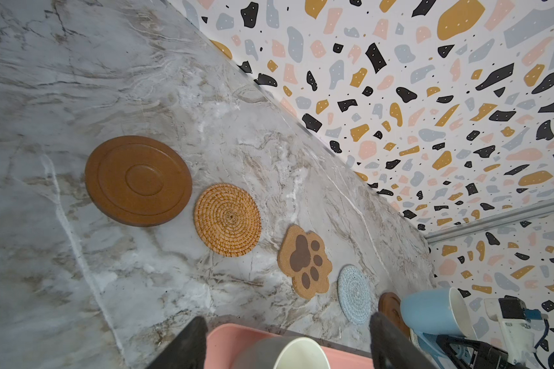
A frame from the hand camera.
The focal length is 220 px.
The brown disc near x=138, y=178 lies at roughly 26.3 centimetres from the camera.
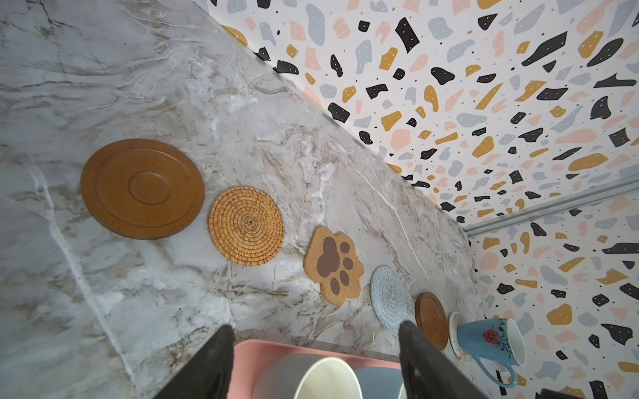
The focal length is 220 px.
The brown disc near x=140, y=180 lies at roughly 24.6 centimetres from the camera.
